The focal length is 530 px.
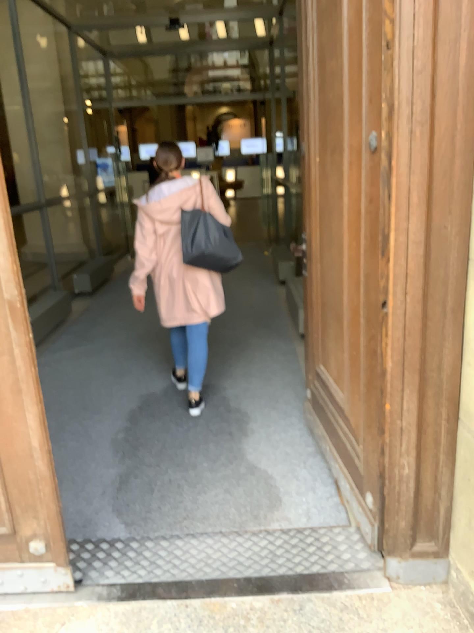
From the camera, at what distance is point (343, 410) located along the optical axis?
7.27ft

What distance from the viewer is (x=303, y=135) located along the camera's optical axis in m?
2.46

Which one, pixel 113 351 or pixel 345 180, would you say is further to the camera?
pixel 113 351

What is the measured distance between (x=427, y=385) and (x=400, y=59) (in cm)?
95

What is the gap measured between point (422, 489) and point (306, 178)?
1.45 m

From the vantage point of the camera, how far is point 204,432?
3.05 meters

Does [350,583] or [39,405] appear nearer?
[39,405]

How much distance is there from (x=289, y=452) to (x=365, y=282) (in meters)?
1.32

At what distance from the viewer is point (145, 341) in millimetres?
4645

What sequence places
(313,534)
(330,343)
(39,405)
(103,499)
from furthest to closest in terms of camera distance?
(103,499) > (330,343) > (313,534) > (39,405)

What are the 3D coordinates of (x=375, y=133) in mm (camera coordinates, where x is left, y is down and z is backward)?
(-414, -545, -1602)

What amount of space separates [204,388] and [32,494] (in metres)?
1.88

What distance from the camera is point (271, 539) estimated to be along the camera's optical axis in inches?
84.6

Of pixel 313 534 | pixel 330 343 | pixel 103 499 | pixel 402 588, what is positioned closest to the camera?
pixel 402 588

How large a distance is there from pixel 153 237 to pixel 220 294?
1.63 ft

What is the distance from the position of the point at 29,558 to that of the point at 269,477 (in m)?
1.15

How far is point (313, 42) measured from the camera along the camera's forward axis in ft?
7.05

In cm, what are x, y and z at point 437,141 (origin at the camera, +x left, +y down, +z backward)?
(-54, -47, -145)

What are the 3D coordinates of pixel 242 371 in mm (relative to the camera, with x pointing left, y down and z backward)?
(-29, 411, -3883)

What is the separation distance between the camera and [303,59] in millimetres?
2332

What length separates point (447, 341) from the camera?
1.61 m

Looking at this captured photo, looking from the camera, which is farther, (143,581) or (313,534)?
(313,534)

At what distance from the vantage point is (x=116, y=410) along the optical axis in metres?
3.38
